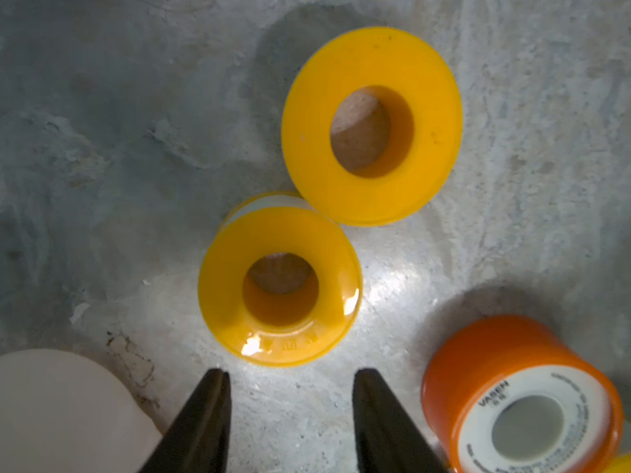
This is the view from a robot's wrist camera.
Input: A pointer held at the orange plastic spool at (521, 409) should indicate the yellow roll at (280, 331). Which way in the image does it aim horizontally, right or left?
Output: Left.
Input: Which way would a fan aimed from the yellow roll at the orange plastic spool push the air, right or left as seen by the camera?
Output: Right.
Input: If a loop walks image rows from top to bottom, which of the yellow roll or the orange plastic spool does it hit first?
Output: The yellow roll.
